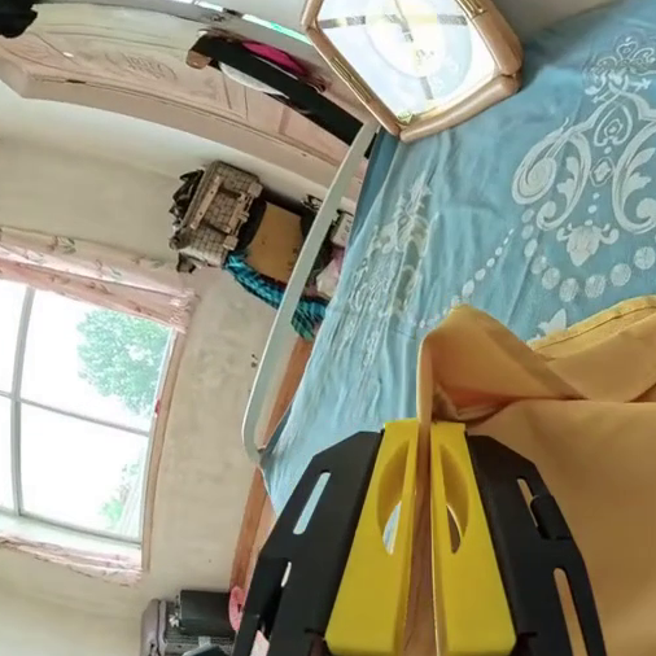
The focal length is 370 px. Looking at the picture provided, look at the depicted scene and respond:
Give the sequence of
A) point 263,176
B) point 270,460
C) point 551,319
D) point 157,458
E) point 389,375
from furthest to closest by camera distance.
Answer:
point 157,458
point 263,176
point 270,460
point 389,375
point 551,319

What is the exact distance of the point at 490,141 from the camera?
1.863 feet

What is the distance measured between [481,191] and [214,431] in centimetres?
370.8

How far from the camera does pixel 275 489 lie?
3.151 feet

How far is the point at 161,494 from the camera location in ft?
11.906

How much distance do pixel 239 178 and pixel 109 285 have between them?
5.488 feet

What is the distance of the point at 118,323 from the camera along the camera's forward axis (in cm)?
349.8

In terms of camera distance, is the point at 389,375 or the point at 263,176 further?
the point at 263,176

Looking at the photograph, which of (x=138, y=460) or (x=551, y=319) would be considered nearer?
(x=551, y=319)

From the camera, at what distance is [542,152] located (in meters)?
0.427

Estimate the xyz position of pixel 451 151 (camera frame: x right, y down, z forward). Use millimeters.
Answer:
(225, -371, 693)

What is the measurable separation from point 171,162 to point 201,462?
284.3cm

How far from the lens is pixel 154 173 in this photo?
3.191 meters

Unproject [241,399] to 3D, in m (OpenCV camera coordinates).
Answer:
(-0.901, 0.695, 3.734)

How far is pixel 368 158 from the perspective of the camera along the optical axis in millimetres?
1075

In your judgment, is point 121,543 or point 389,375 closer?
point 389,375

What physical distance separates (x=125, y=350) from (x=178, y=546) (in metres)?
2.259

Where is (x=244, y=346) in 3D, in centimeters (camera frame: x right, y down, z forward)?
(-84.3, 16.3, 373.6)

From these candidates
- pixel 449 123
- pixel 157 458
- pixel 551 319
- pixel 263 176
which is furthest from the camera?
pixel 157 458

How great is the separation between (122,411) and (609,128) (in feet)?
14.185

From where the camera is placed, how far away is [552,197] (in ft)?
1.246

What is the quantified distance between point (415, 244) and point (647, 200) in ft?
1.466

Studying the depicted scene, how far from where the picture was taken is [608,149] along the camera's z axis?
31.8cm
